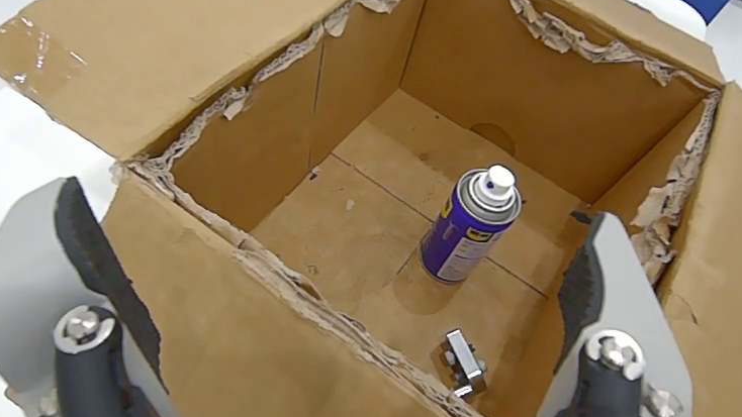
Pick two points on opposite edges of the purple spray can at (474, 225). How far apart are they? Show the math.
Physical size ≈ 4.1 cm
Edges: (447, 202), (495, 243)
Size in pixels = √((495 − 447)² + (243 − 202)²) = 63 px
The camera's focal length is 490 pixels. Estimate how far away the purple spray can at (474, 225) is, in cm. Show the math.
Distance from the camera = focal length × physical size / size in pixels = 490 × 4.1 / 63 = 31.9 cm
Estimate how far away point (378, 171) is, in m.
0.430
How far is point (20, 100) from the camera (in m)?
0.418
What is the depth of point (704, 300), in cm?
21.8
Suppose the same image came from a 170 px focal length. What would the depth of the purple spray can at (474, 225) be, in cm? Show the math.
Distance from the camera = focal length × physical size / size in pixels = 170 × 4.1 / 63 = 11.1 cm
